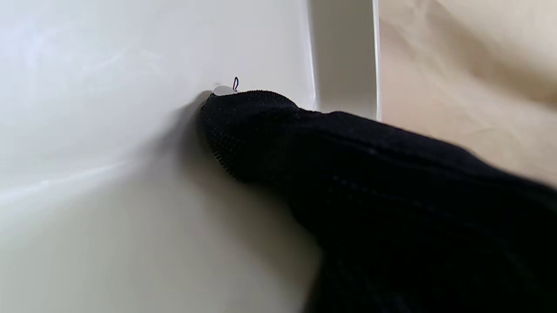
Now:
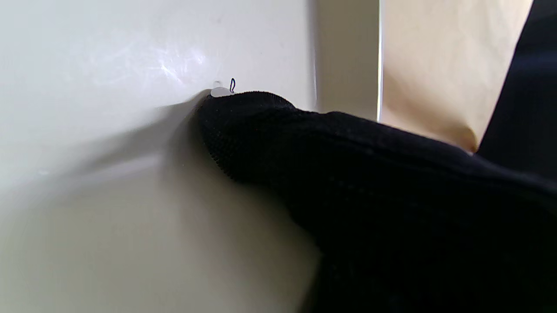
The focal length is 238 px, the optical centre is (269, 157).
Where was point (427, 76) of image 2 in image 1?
[523, 31]
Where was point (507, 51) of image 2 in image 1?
out of view
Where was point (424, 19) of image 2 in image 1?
out of view
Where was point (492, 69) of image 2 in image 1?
out of view
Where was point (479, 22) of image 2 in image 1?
out of view
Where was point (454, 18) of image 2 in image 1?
out of view
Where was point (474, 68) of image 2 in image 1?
out of view
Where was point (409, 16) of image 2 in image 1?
out of view
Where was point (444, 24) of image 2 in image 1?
out of view
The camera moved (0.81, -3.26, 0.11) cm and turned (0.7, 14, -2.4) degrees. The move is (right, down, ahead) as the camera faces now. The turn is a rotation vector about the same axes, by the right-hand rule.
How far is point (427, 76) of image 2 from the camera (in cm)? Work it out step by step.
In image 1: (523, 31)
Lens distortion: too large to triangulate
Depth ≈ 65.3 cm
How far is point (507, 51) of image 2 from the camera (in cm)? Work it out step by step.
In image 1: out of view, so can't triangulate
Depth ≈ 68.7 cm
